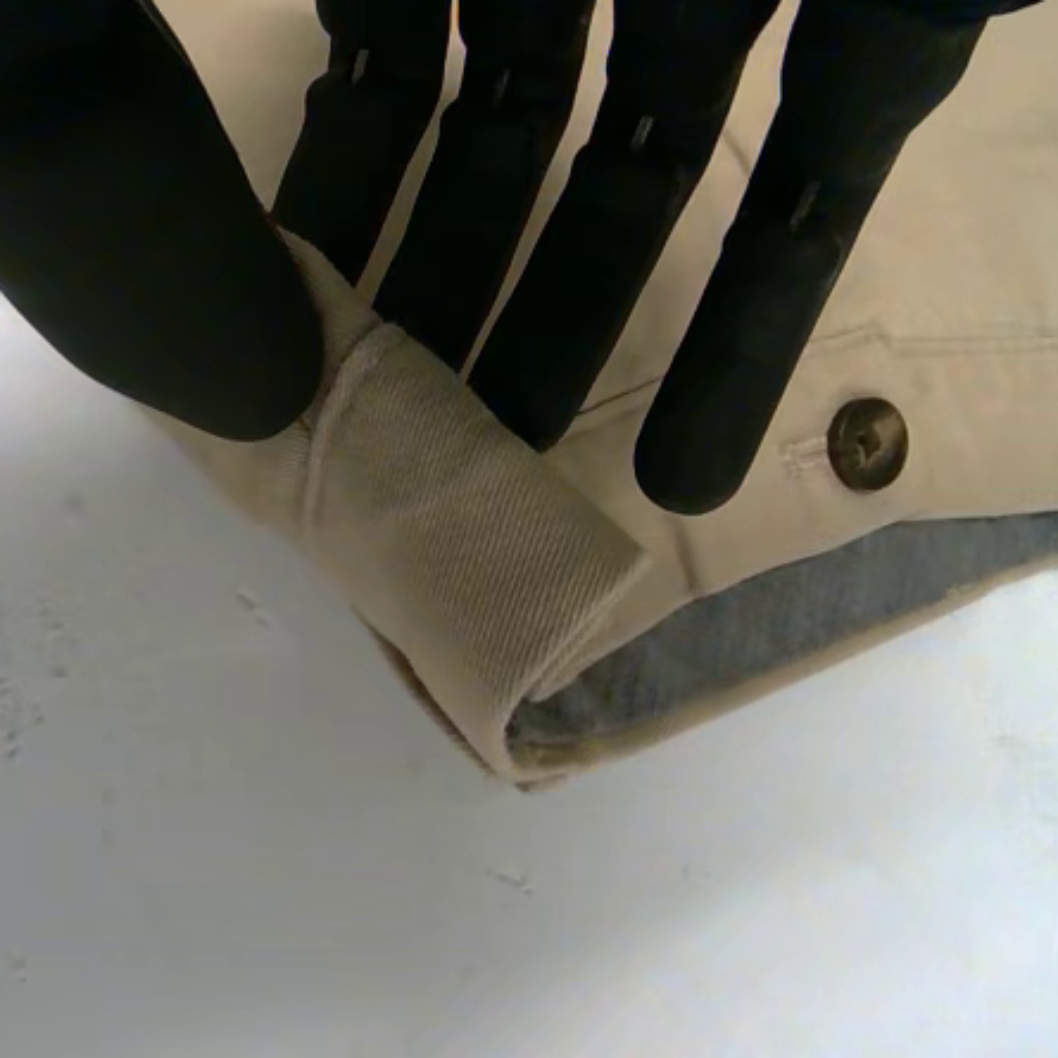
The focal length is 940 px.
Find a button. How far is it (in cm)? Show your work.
Pixel: (866, 438)
Opposite edges: (866, 398), (866, 490)
Apparent span = 490 - 398 = 92 px
True span ≈ 2.0 cm
Depth = focal length * true span / apparent span = 940 * 2.0 / 92 = 20.4 cm
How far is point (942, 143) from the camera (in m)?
0.222
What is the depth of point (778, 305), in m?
0.119
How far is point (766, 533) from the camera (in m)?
0.185
